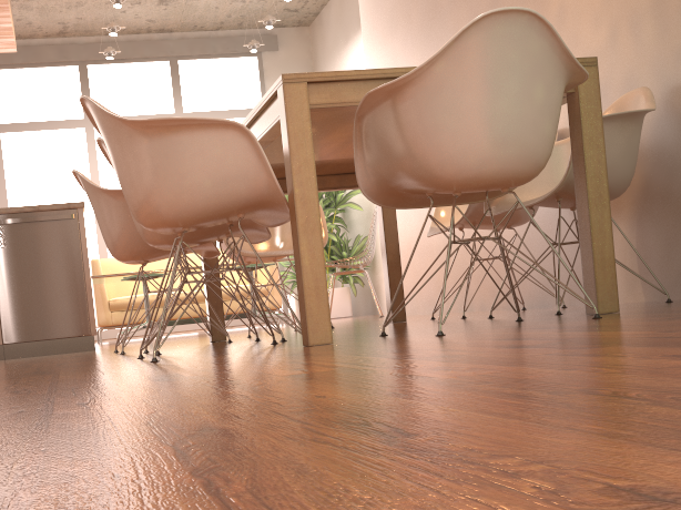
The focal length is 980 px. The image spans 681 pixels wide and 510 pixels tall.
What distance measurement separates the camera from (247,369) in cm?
196

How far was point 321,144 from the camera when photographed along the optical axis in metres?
4.12

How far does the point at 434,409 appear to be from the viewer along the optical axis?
93 centimetres

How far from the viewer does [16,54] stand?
10734mm

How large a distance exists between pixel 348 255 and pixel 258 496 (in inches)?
372

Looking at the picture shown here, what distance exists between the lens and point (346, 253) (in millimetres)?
9844

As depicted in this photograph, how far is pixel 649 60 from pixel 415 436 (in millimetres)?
3745

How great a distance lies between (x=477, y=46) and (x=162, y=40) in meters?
8.93

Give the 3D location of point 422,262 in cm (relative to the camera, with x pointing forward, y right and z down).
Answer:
(680, 55, 6)

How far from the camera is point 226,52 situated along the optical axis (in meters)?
11.4

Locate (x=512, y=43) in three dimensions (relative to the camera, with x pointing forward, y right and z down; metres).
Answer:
(2.79, 0.47, -0.57)

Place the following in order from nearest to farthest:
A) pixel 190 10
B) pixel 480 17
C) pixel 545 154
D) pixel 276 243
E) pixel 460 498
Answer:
pixel 460 498 → pixel 480 17 → pixel 545 154 → pixel 276 243 → pixel 190 10

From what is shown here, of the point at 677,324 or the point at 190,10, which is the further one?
the point at 190,10

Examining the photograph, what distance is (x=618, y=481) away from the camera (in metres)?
0.52

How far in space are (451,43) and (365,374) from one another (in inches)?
58.5

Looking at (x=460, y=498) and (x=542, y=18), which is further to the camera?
(x=542, y=18)

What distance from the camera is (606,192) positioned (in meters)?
3.22

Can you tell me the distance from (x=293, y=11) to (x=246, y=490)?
10.9 meters

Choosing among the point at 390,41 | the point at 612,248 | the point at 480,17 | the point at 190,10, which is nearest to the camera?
the point at 480,17

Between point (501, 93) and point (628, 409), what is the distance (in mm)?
2097

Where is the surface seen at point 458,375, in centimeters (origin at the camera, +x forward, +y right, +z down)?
(131, 16, 16)

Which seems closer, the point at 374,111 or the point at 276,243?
the point at 374,111

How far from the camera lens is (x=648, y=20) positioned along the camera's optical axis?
418 centimetres
